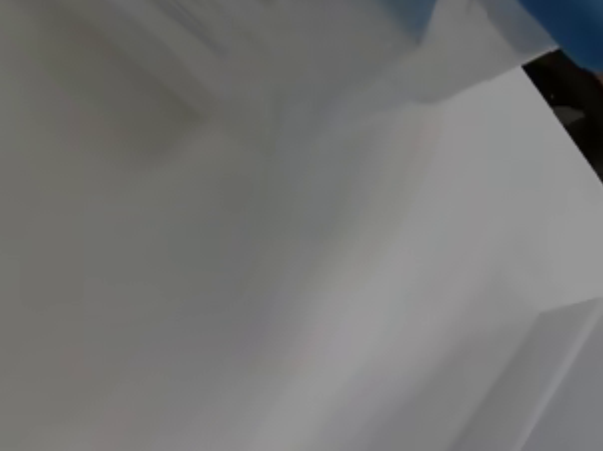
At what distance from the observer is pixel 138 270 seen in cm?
28.1

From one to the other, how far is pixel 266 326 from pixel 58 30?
0.179m

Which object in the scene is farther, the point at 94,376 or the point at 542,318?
the point at 542,318

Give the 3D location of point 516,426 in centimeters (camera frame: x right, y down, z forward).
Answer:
(12.8, 12.0, 36.5)

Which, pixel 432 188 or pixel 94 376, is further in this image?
pixel 432 188

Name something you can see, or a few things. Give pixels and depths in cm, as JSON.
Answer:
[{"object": "worktop", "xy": [226, 314], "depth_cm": 30.2}]

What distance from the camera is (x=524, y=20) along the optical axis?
19.7 centimetres

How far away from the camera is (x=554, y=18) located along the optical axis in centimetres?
17.6

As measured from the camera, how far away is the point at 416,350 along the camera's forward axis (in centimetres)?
37.9

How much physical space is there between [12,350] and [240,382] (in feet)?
0.343

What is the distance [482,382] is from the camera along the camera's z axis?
0.409m

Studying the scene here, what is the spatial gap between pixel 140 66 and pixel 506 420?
29.7cm

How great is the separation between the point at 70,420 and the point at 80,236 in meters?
0.078

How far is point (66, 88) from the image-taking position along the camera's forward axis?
0.288 m

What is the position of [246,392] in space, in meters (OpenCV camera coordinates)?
(-0.027, 0.081, 0.296)

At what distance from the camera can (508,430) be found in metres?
0.366

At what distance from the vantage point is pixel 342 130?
40.0 centimetres
